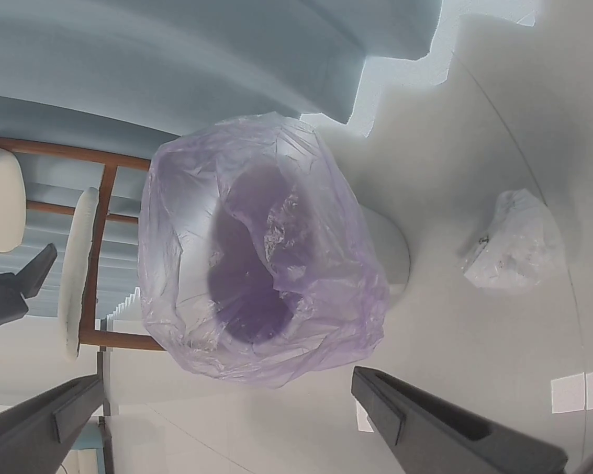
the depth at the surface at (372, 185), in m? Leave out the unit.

0.482

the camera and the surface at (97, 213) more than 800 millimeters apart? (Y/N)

N

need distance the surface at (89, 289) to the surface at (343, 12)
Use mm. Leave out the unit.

618

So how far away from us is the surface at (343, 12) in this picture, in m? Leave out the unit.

0.358

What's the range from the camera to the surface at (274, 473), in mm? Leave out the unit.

510

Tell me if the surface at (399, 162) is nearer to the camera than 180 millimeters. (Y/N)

N

